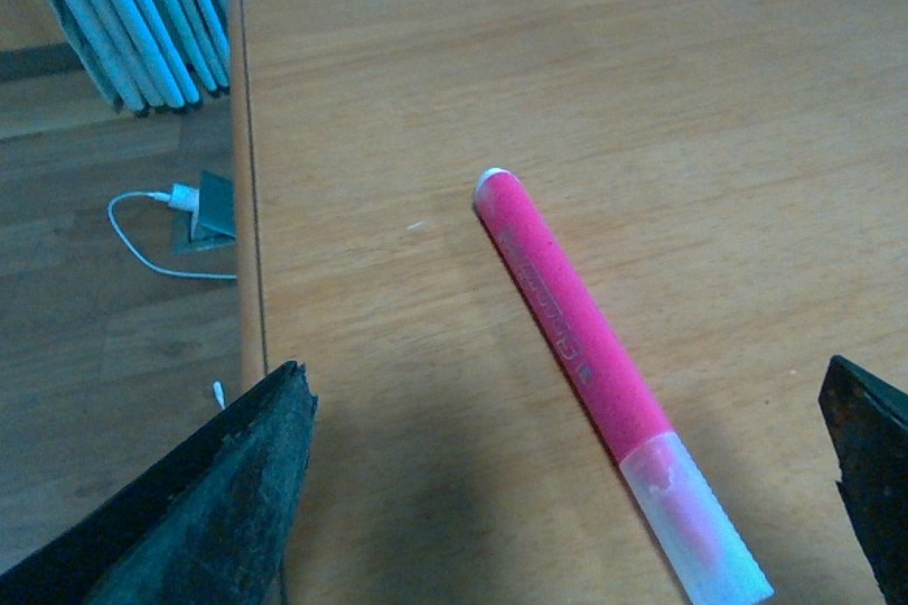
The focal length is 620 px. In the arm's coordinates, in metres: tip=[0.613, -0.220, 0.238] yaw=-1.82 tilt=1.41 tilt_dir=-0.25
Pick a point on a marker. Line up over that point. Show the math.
Marker: pixel (585, 349)
Going straight down, the gripper lands at: (539, 545)
Offset right in the picture ≈ 0.013 m
Offset up in the picture ≈ 0.039 m
Picture right, in the arm's axes = (cos(yaw), sin(yaw)) = (cos(-1.82), sin(-1.82)) = (-0.247, -0.969)
Picture up, in the arm's axes = (-sin(yaw), cos(yaw)) = (0.969, -0.247)
Move = offset right × picture right + offset up × picture up = 0.013 × (-0.247, -0.969) + 0.039 × (0.969, -0.247) = (0.035, -0.022) m
New position = tip + move = (0.613, -0.220) + (0.035, -0.022) = (0.648, -0.242) m
Length of the move = √(0.035² + (-0.022)²) = 0.041 m
Lined up before the move (within 0.02 m)? 0.041 ≥ 0.02, so no
